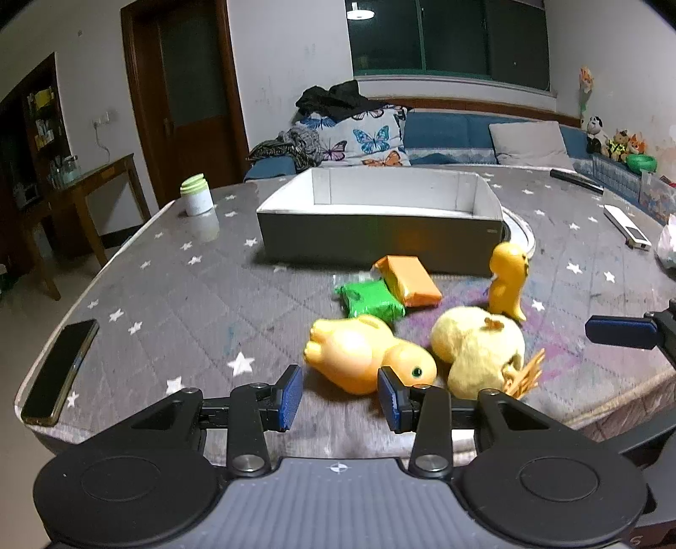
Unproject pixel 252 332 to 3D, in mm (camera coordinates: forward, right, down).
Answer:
(298, -85, 35)

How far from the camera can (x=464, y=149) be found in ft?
6.082

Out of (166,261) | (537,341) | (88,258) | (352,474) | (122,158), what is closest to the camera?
(352,474)

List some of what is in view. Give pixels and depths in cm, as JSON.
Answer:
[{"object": "orange rubber duck-like toy", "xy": [367, 354], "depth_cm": 21.1}, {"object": "empty grey cardboard box", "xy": [380, 230], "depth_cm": 33.0}]

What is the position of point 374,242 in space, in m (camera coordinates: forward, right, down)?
(0.341, 0.038, -0.060)

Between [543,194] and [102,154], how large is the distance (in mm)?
2916

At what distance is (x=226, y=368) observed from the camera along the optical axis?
0.262 metres

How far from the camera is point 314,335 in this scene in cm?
22.2

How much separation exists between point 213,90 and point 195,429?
2.571 m

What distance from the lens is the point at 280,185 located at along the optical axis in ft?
2.260

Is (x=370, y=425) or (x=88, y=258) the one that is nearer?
(x=370, y=425)

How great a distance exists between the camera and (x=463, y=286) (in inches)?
12.73

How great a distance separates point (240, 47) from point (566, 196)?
2127 mm

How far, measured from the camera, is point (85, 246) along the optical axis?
2.333 meters

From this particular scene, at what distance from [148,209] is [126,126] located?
2.496ft

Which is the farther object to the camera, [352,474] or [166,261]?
[166,261]

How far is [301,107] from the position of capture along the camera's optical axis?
5.607ft

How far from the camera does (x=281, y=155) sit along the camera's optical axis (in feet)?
5.080
